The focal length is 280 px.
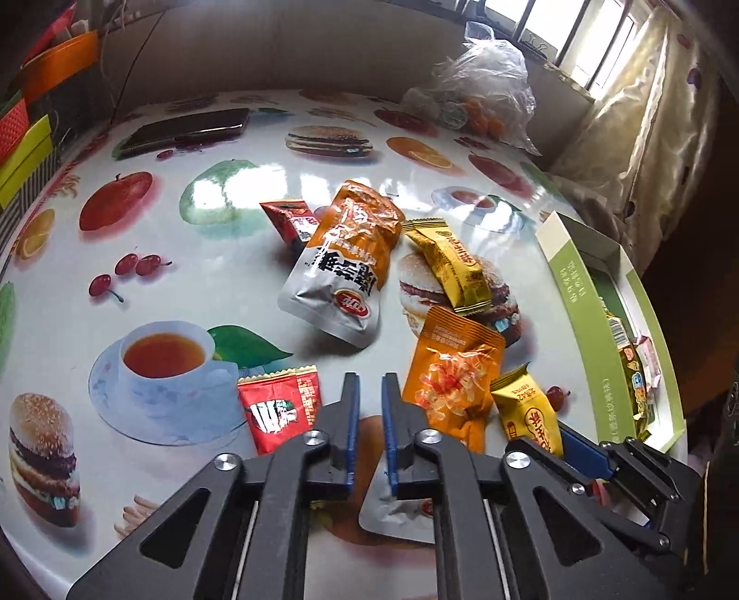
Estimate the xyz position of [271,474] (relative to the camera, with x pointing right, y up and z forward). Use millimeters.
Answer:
(-25, -42, 61)

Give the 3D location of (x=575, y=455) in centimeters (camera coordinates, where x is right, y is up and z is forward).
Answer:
(11.4, -8.0, 10.9)

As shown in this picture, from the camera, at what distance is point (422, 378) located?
0.455ft

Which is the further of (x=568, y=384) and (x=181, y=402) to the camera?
(x=568, y=384)

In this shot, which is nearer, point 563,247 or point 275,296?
point 275,296

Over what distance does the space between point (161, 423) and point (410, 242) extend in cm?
19.2

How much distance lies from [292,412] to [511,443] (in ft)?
0.36

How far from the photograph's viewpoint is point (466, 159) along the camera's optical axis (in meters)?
0.32

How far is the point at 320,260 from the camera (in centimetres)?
15.3

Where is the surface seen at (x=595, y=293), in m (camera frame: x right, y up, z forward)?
(0.179, 0.013, 0.170)

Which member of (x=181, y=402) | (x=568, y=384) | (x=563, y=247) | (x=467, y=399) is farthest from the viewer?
(x=563, y=247)

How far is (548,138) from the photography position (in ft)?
1.70

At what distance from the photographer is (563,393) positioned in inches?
6.28

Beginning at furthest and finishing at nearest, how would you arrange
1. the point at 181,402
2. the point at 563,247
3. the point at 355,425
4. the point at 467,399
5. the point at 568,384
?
the point at 563,247, the point at 568,384, the point at 467,399, the point at 181,402, the point at 355,425

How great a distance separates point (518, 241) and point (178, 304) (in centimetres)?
27.8

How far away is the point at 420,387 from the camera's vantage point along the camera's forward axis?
0.446ft

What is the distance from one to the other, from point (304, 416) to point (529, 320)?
16.9cm

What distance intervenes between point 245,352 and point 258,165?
0.577 feet

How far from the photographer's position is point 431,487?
6.7cm

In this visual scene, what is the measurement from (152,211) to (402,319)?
20.6 centimetres

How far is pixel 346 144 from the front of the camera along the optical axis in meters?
0.27

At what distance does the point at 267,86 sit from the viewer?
1.173ft

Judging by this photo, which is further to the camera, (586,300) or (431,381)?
(586,300)
